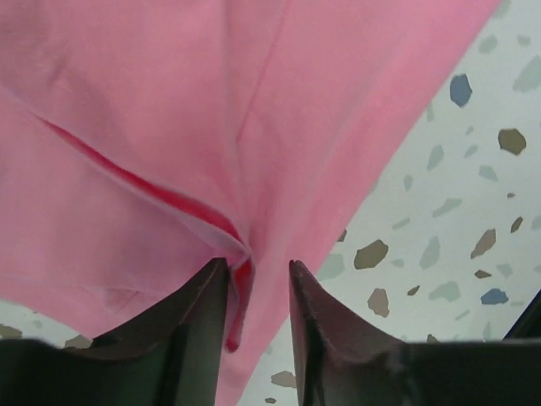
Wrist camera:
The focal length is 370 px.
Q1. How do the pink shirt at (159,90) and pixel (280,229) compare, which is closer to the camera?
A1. the pink shirt at (159,90)

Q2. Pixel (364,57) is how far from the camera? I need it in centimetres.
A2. 16.5 centimetres

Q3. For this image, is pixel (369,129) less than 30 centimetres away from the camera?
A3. yes

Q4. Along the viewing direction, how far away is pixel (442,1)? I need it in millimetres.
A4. 163 millimetres

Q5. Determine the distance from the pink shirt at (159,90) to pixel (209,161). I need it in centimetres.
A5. 3.5 centimetres

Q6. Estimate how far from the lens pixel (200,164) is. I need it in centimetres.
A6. 16.2 centimetres

